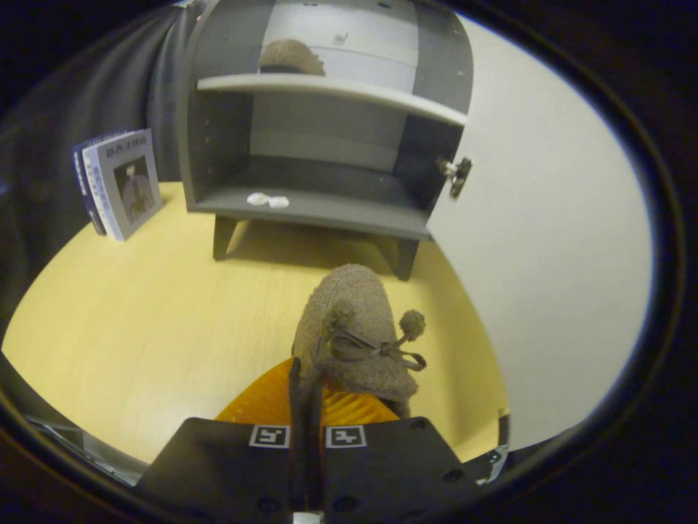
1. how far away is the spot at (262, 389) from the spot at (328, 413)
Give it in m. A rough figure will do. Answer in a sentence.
A string stretched from the spot at (328, 413) to the spot at (262, 389) would measure 0.04 metres.
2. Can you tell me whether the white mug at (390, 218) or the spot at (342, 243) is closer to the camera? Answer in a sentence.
This photo doesn't show any white mug.
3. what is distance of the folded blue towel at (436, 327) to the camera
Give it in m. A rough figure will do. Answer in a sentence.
I can't find the folded blue towel in this picture.
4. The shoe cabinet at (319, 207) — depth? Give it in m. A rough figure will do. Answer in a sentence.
The picture puts the shoe cabinet at (319, 207) at a depth of 0.31 metres.
